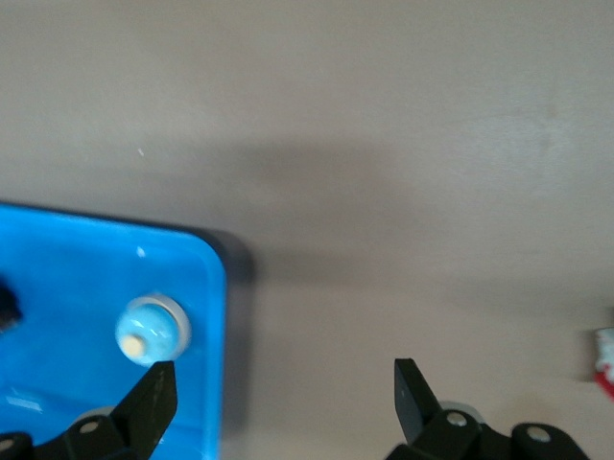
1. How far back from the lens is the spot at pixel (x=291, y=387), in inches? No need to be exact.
Around 14 inches.
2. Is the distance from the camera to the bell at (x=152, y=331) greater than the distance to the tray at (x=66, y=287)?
No.
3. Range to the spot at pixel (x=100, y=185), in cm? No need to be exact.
That's 35 centimetres.
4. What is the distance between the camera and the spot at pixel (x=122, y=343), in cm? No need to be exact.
The camera is 32 centimetres from the spot at pixel (x=122, y=343).
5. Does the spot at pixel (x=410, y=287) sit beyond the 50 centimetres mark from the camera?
No.
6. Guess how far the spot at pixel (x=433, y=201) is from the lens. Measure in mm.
Depth: 291 millimetres.
